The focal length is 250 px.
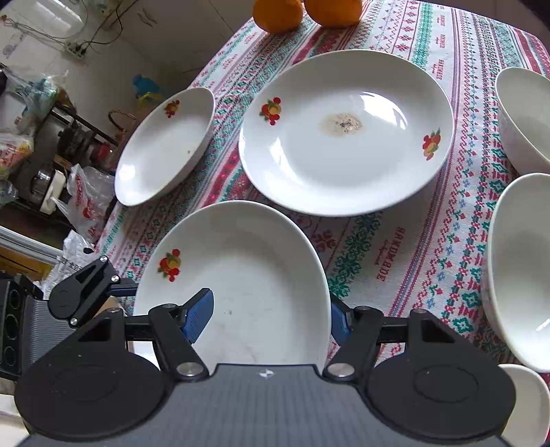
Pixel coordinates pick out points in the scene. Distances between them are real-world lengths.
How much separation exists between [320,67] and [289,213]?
15.6cm

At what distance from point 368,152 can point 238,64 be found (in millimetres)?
274

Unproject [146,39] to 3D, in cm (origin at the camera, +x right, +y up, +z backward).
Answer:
(-78.4, 129.3, -116.7)

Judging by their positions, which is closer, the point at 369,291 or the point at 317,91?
the point at 369,291

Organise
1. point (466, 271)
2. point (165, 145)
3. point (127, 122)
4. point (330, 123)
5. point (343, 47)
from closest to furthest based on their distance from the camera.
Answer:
point (466, 271) < point (330, 123) < point (343, 47) < point (165, 145) < point (127, 122)

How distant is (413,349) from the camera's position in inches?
2.37

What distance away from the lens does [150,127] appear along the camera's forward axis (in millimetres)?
337

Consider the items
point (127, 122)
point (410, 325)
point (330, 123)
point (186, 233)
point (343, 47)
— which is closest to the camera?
point (410, 325)

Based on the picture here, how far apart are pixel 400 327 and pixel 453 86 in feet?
0.794

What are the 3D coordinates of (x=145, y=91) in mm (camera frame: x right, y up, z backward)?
(-789, 944, -1349)

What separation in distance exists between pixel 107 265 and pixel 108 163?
54.41 inches

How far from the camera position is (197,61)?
1330mm

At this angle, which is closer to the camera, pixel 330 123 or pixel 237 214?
pixel 237 214

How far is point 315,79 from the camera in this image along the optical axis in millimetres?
221

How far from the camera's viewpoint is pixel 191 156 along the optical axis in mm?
242

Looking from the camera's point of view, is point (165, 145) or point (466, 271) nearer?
point (466, 271)

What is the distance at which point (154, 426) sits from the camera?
3.7 cm

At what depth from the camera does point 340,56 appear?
20.2cm

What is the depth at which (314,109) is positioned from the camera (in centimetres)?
23.2

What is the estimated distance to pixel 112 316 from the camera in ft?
0.258

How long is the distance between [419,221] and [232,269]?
135 millimetres

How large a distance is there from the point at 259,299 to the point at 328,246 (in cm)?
6.6

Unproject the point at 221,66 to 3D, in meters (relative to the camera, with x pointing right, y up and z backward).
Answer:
(-0.073, 0.276, -0.347)
